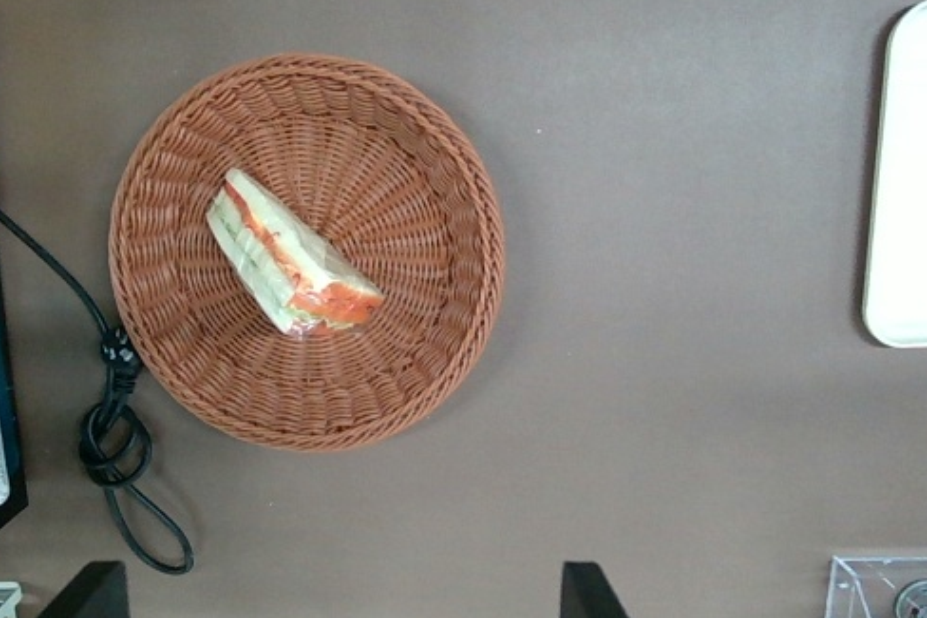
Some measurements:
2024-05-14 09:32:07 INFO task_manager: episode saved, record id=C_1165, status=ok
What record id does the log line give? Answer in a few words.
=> Record id C_1165
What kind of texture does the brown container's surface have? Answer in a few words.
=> A woven wicker texture
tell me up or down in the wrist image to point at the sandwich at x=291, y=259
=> up
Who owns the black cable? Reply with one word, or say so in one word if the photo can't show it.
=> Unknown
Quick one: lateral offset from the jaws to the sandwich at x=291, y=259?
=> left by 2.4 inches
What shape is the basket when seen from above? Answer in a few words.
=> Round, like a circle
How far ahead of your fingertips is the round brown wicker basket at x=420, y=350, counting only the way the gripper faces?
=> about 16.9 inches
